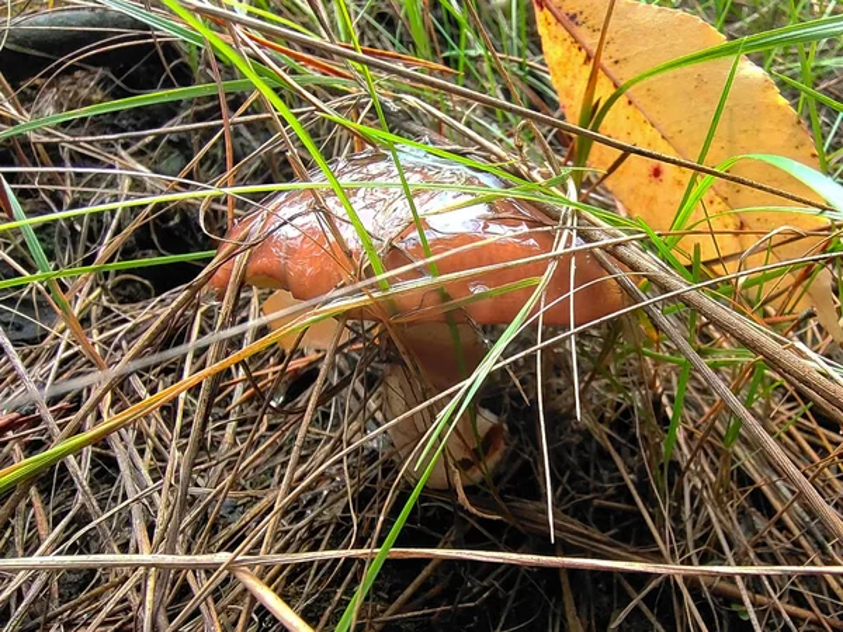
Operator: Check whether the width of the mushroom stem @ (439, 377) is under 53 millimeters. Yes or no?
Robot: Yes.
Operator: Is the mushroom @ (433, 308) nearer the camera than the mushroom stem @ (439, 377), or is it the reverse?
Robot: mushroom
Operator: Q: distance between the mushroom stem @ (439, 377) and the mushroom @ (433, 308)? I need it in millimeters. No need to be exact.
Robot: 50
